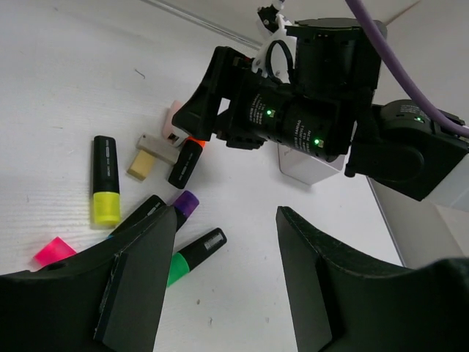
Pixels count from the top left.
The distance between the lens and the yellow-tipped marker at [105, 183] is 31 cm.
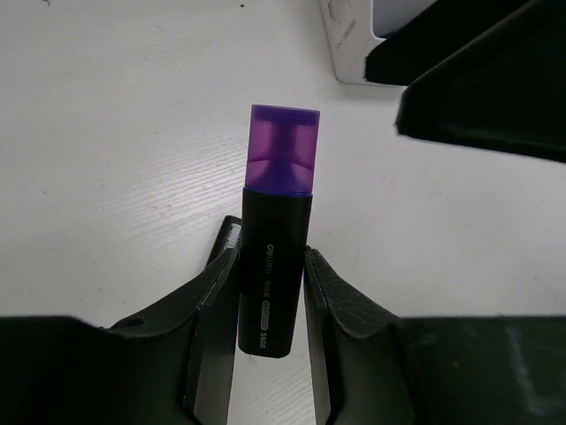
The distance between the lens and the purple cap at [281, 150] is 13 cm.
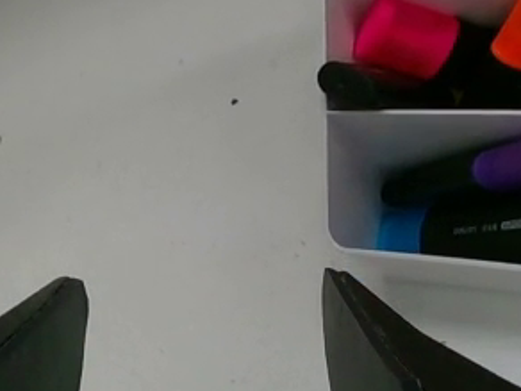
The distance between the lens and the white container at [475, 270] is 25 cm.
